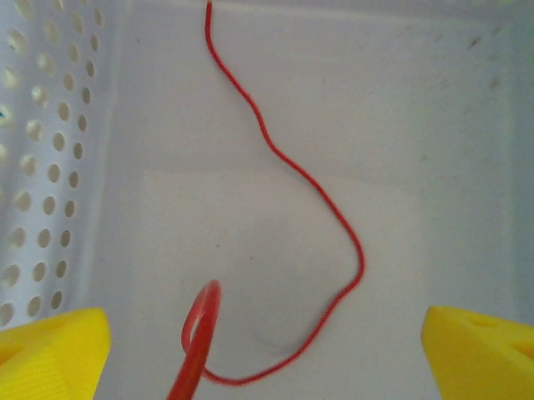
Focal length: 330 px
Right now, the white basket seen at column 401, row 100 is 157 millimeters from the gripper tips.
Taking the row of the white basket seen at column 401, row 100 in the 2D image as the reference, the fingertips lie below it.
